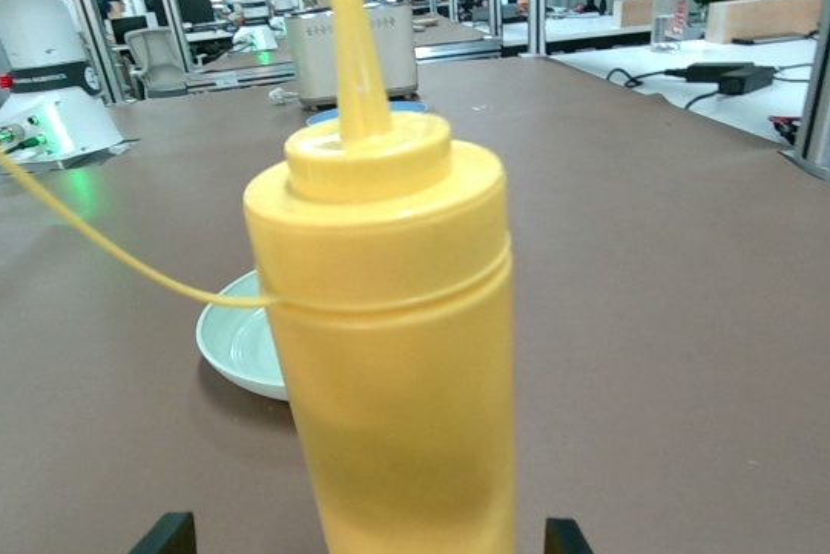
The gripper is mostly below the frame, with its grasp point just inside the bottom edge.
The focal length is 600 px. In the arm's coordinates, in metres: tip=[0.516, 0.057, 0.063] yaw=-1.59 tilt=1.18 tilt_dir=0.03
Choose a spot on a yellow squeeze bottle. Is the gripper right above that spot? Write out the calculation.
Yellow squeeze bottle: pixel (388, 392)
Spot straight below the gripper: (375, 532)
Error right in the picture ~ 0.010 m
Error up in the picture ~ -0.005 m, ignoring height (the point only appears above the landing spot because of the viewpoint)
Picture right, in the arm's axes = (cos(yaw), sin(yaw)) = (cos(-1.59), sin(-1.59)) = (-0.019, -1.000)
Picture up, in the arm's axes = (-sin(yaw), cos(yaw)) = (1.000, -0.019)
Move = error right * picture right + error up * picture up = 0.010 * (-0.019, -1.000) + (-0.005) * (1.000, -0.019) = (-0.005, -0.010) m
Target = tip + move = (0.516, 0.057) + (-0.005, -0.010) = (0.511, 0.047) m
Length of the move = sqrt((-0.005)**2 + (-0.010)**2) = 0.011 m
Lined up (within 0.02 m)? 0.011 < 0.02, so yes
